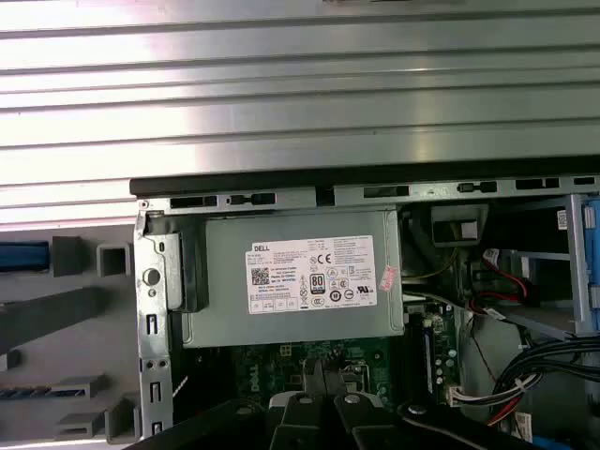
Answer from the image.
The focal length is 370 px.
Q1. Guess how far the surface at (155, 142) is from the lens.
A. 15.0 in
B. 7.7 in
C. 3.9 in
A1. A. 15.0 in

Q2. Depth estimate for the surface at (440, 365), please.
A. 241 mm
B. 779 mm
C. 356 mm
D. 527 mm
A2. C. 356 mm

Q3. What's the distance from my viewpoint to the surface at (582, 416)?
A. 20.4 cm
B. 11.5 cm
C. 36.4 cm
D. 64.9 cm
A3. C. 36.4 cm

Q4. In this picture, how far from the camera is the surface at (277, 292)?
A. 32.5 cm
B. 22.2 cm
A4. B. 22.2 cm

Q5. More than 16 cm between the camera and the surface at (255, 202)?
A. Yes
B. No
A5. A. Yes

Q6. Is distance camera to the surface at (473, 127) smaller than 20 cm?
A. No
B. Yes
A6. A. No

